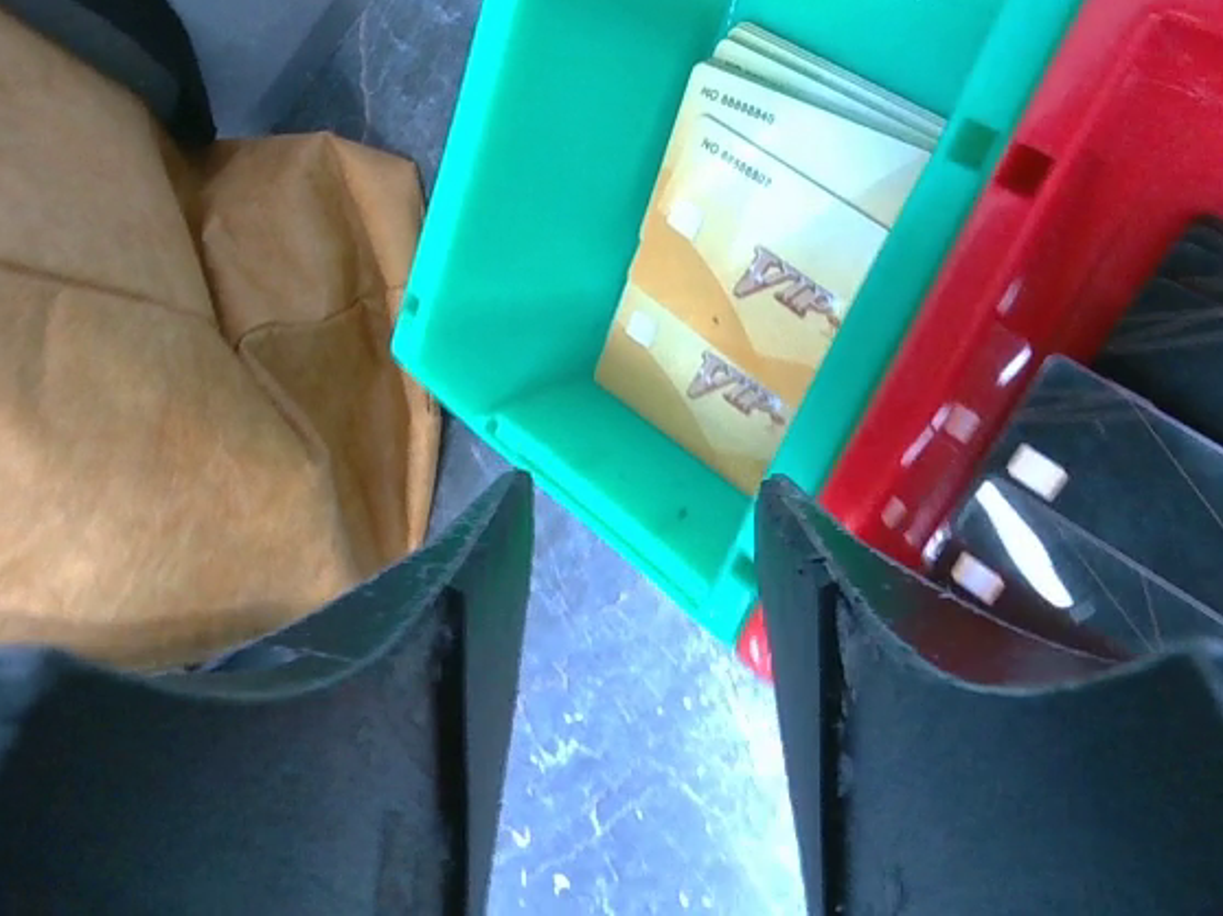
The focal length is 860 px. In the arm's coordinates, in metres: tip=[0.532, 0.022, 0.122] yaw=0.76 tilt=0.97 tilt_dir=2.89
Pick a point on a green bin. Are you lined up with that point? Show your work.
Green bin: pixel (595, 18)
Where the gripper would land if lowered straight down: (854, 429)
Gap right in the picture ≈ -0.051 m
Gap up in the picture ≈ 0.101 m
Picture right, in the arm's axes = (cos(yaw), sin(yaw)) = (cos(0.76), sin(0.76)) = (0.725, 0.689)
Picture up, in the arm's axes = (-sin(yaw), cos(yaw)) = (-0.689, 0.725)
Move = gap right × picture right + gap up × picture up = -0.051 × (0.725, 0.689) + 0.101 × (-0.689, 0.725) = (-0.107, 0.038) m
Target = tip + move = (0.532, 0.022) + (-0.107, 0.038) = (0.425, 0.060) m
Distance to move = √((-0.107)² + 0.038²) = 0.114 m
Lined up (within 0.02 m)? 0.114 ≥ 0.02, so no
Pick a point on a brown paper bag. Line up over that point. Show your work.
Brown paper bag: pixel (156, 369)
Where the gripper would land if lowered straight down: (854, 429)
Gap right in the picture ≈ -0.161 m
Gap up in the picture ≈ 0.015 m
Picture right, in the arm's axes = (cos(yaw), sin(yaw)) = (cos(0.76), sin(0.76)) = (0.725, 0.689)
Picture up, in the arm's axes = (-sin(yaw), cos(yaw)) = (-0.689, 0.725)
Move = gap right × picture right + gap up × picture up = -0.161 × (0.725, 0.689) + 0.015 × (-0.689, 0.725) = (-0.127, -0.100) m
Target = tip + move = (0.532, 0.022) + (-0.127, -0.100) = (0.405, -0.078) m
Distance to move = √((-0.127)² + (-0.100)²) = 0.162 m
Lined up before the move (within 0.02 m)? 0.162 ≥ 0.02, so no
